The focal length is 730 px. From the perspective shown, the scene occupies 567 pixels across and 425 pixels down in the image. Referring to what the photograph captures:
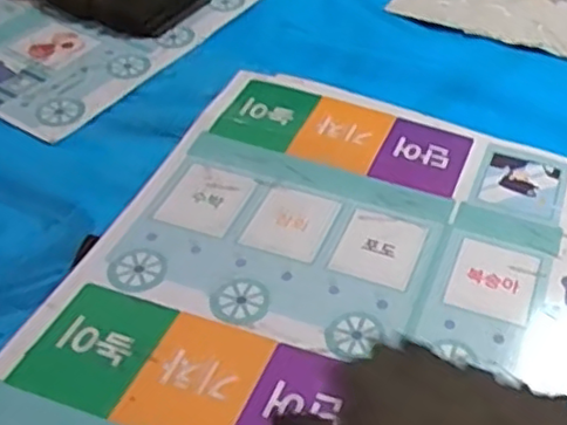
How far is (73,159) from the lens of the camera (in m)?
0.62

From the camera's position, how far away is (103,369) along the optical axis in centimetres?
47.3

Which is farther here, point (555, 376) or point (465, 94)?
point (465, 94)

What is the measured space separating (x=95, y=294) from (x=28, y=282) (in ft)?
0.17

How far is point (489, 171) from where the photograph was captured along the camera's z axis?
589 millimetres

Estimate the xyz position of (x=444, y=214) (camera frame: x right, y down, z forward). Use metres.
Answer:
(0.126, 0.002, 0.555)

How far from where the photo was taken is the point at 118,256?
0.53m

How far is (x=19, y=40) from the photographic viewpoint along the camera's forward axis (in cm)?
75.8

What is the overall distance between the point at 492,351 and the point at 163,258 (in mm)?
239

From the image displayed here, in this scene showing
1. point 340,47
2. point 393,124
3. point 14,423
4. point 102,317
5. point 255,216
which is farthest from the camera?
point 340,47

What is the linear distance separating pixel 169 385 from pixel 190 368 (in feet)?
0.06

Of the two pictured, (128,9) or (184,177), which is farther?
(128,9)

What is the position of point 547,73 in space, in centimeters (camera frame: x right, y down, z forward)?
(26.4, -14.0, 69.8)

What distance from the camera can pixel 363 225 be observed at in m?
0.55

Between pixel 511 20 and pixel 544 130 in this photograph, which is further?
pixel 511 20

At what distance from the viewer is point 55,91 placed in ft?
2.21

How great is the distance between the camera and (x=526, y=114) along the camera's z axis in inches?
26.10

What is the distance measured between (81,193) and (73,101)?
11.7 centimetres

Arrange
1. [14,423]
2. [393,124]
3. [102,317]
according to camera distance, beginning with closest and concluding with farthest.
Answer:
[14,423], [102,317], [393,124]

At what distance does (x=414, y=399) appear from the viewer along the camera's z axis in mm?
258

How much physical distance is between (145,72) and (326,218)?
25.4 centimetres

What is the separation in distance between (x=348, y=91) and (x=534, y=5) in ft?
0.89

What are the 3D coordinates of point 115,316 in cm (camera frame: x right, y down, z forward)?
(-10.8, 6.8, 49.9)
